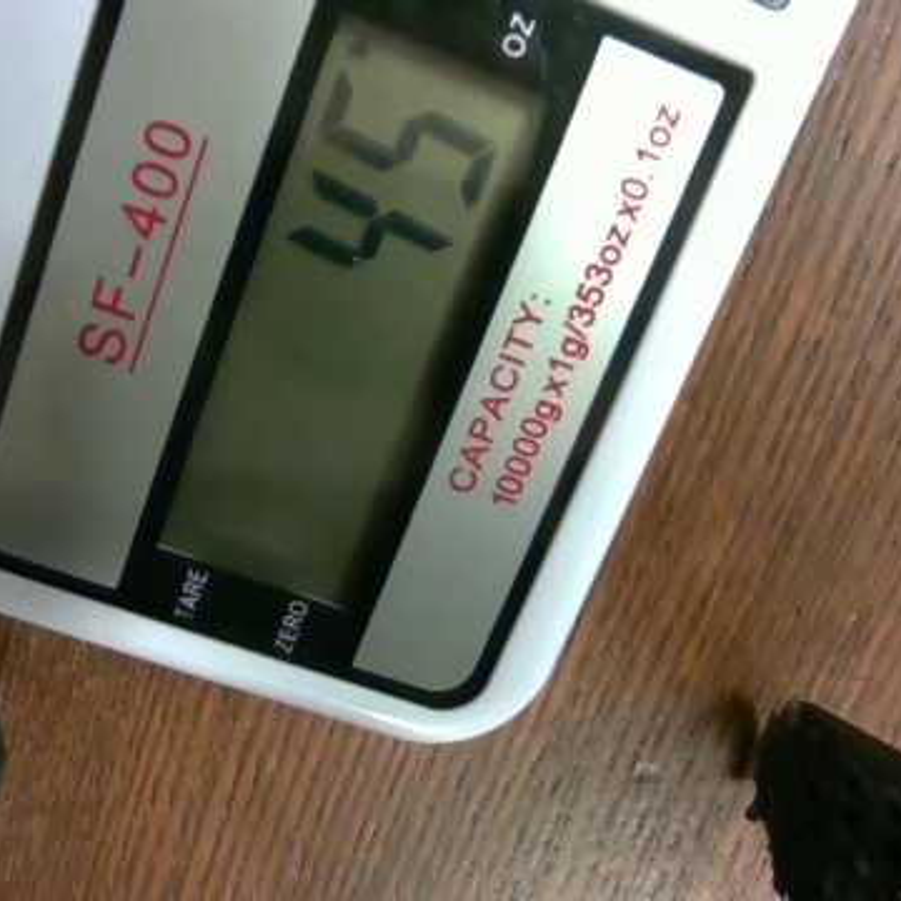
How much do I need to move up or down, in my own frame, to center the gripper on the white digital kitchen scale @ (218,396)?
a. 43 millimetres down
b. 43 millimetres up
b
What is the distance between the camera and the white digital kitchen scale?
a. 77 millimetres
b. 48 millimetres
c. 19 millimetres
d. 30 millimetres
a
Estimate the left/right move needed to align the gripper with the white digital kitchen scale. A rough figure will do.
16 millimetres to the left.
